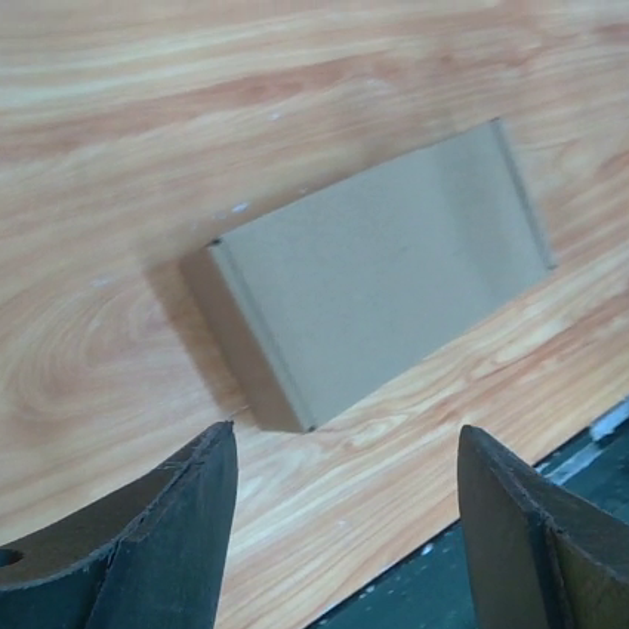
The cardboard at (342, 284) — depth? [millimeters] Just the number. 292
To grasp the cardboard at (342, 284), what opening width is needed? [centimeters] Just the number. 9.2
